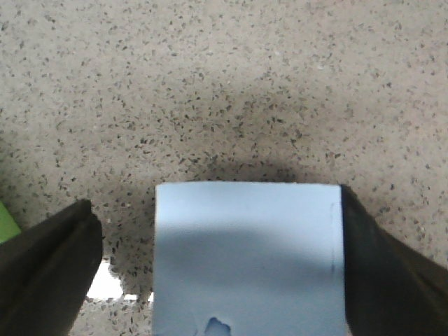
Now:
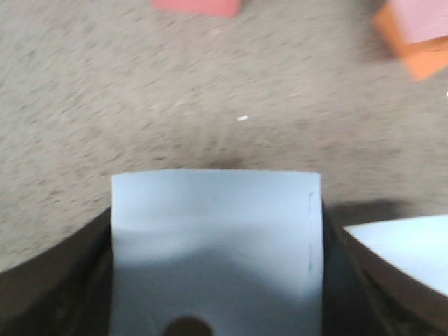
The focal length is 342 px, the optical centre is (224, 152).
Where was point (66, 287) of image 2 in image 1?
on the gripper
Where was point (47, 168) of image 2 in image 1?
[138, 108]
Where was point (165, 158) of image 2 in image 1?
[284, 120]
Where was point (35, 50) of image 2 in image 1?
out of view
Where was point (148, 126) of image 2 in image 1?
[267, 75]
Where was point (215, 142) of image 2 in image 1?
[352, 110]
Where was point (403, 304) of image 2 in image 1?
on the gripper
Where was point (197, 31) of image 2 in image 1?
out of view
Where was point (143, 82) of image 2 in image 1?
[267, 18]
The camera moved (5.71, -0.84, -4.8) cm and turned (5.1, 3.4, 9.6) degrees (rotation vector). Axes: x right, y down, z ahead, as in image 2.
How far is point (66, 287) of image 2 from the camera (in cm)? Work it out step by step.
In image 1: it moves with the camera, so can't triangulate
Depth ≈ 7.2 cm
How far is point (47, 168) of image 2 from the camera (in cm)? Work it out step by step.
In image 1: (138, 108)
Lens distortion: small
With the camera's turn undone = (138, 108) rotated by (-5.1, -3.4, -9.6) degrees = (113, 155)
Shift in x = 113 - 47 = 66 px
Pixels from centre = 113 - 224 = -111 px
Depth = (focal length · move right - pixels from centre · move ahead) / shift = (342 · 5.71 - (-111) · (-4.8)) / 66 = (1952.82 - 532.8) / 66 = 1420.02 / 66 = 21.5 cm
